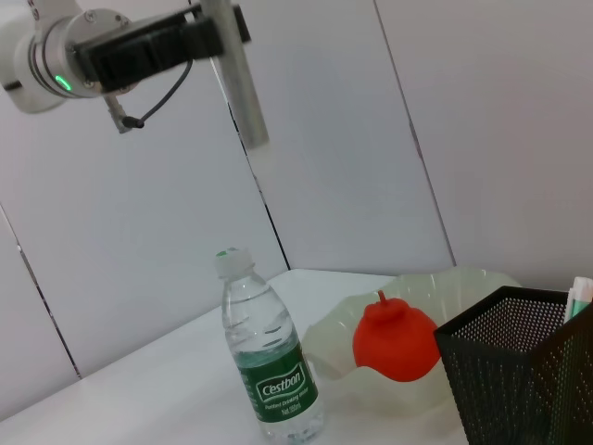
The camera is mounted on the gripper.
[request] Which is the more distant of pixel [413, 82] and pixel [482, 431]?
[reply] Pixel [413, 82] is further.
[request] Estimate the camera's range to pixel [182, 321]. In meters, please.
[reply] 0.967 m from the camera.
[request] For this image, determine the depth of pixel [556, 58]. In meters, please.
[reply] About 0.541 m.
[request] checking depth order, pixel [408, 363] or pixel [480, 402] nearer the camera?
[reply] Pixel [480, 402] is in front.
